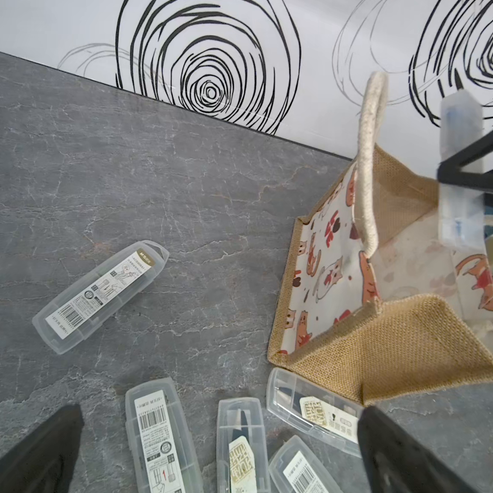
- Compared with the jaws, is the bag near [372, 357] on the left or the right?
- right
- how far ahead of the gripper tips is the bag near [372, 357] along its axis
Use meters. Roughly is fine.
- approximately 0.16 meters
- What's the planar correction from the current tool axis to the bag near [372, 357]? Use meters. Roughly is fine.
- right 0.16 meters and down 0.14 meters
